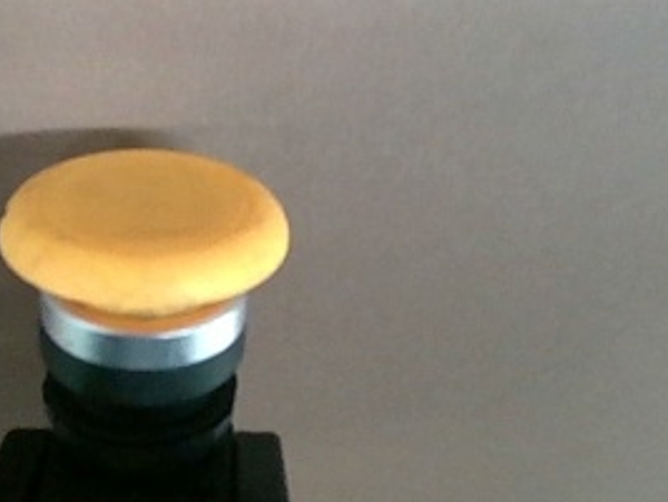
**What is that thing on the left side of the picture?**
A mushroom-shaped push button

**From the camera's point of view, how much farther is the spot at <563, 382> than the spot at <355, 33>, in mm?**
55 mm

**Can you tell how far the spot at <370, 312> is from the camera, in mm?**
183 mm

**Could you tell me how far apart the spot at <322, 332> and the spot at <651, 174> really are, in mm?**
67 mm

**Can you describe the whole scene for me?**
A yellow-orange, mushroom-shaped push button with a silver ring and a dark base stands on the left side of the view. Behind it is a plain greyish-beige surface, with a soft shadow near the button. The rest of the picture is empty.

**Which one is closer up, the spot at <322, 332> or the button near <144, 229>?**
the button near <144, 229>

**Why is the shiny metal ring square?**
It isn't square; it's round.

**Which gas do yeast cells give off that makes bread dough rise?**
Carbon dioxide

